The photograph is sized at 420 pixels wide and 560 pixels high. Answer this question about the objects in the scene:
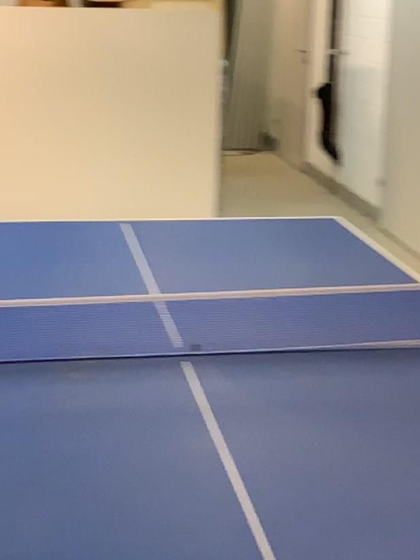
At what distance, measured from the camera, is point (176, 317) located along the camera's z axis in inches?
94.0

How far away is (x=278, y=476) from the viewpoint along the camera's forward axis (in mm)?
1842

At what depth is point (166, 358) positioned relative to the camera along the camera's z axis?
2307mm

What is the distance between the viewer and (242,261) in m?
3.08

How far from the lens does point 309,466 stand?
188 centimetres

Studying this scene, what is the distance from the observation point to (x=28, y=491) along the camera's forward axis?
1.76 metres

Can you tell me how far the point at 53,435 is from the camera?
1.97 m

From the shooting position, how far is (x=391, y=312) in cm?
247
